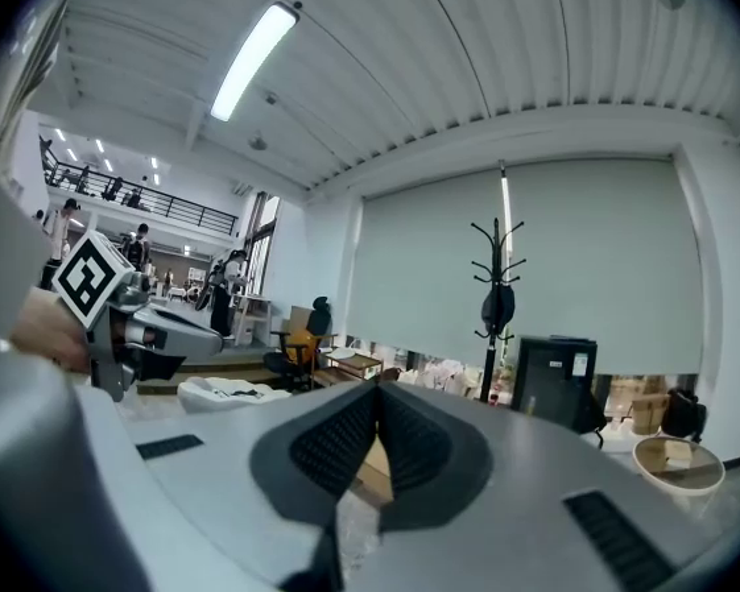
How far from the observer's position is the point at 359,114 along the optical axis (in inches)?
59.23

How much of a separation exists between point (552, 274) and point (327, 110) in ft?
8.129

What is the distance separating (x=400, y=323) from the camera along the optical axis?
2018mm

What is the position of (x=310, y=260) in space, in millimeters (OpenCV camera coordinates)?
(-881, -519, 2863)

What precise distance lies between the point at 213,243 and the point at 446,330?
8.077 metres

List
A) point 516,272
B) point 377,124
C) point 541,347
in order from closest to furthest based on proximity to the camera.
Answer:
point 541,347, point 516,272, point 377,124

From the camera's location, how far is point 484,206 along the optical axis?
1559 mm

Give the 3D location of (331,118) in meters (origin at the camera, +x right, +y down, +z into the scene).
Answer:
(-0.413, -1.789, 1.569)

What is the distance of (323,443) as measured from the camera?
0.071 meters

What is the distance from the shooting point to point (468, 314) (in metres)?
1.586

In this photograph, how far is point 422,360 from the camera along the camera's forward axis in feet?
6.244

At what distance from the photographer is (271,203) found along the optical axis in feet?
17.295

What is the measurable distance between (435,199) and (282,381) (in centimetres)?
268.2

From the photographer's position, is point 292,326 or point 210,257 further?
point 210,257

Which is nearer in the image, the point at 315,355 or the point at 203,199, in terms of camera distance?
the point at 315,355

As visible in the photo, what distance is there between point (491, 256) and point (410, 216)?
3.214 feet

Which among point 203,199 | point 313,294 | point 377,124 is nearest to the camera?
point 377,124

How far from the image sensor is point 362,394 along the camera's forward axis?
101 millimetres

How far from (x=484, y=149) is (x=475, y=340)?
176.2 centimetres

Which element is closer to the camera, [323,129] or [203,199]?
[323,129]

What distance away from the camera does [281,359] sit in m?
2.113

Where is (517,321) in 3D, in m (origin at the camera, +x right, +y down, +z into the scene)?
(1.139, 0.211, 1.321)

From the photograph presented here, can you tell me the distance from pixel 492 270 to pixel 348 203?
6.780 feet
